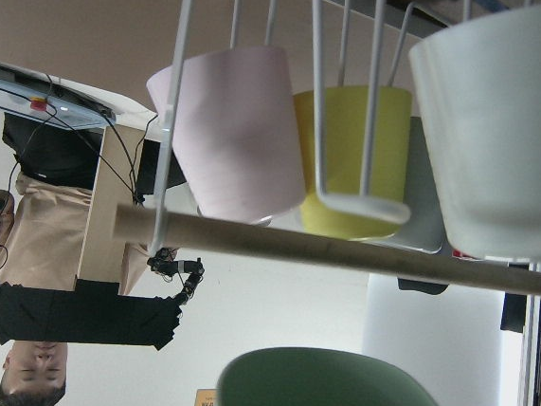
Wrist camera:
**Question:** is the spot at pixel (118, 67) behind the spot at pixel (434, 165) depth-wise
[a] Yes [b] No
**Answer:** a

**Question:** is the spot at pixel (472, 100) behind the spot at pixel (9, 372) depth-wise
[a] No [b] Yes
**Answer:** a

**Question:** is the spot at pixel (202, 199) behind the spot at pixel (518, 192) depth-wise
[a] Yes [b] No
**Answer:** a

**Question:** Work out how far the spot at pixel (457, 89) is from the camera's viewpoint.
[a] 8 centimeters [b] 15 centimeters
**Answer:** b

